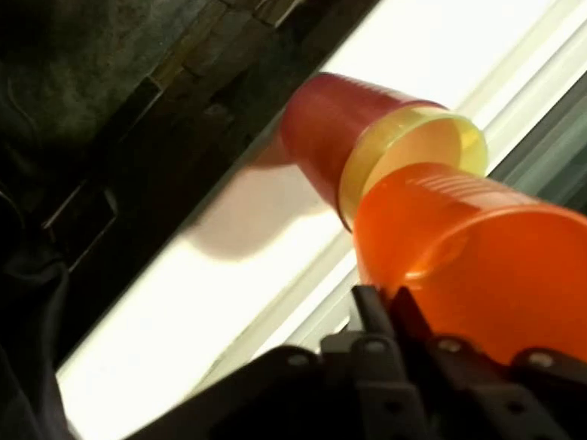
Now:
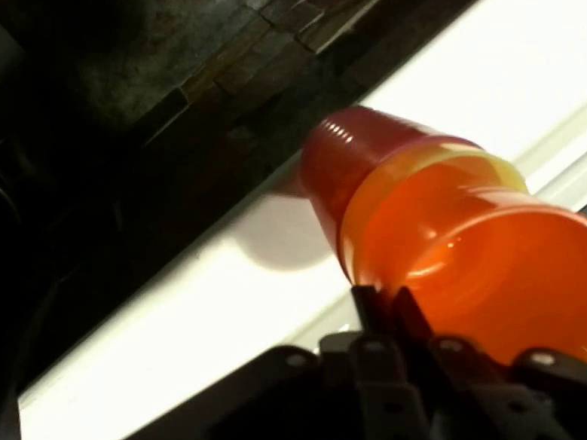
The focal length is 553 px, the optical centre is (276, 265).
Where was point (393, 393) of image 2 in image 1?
on the gripper
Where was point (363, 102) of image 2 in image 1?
[326, 67]
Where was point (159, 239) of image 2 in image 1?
[157, 217]
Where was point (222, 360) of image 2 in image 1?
[231, 316]
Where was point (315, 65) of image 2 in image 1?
[276, 38]
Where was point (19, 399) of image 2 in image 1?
[57, 373]
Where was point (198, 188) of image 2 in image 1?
[185, 166]
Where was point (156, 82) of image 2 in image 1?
[126, 74]
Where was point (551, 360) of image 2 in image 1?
on the gripper
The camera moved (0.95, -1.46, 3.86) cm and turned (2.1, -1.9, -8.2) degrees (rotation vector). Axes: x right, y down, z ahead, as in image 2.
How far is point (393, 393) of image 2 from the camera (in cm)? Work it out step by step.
In image 1: it moves with the camera, so can't triangulate
Estimated depth ≈ 10.2 cm
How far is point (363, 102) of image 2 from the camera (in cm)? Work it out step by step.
In image 1: (326, 67)
Lens distortion: small
Corrected for the turn = (326, 67) rotated by (-2.1, 1.9, 8.2) degrees = (370, 99)
Shift in x = 370 - 363 = 7 px, too small to triangulate
Estimated depth ≈ 29.0 cm
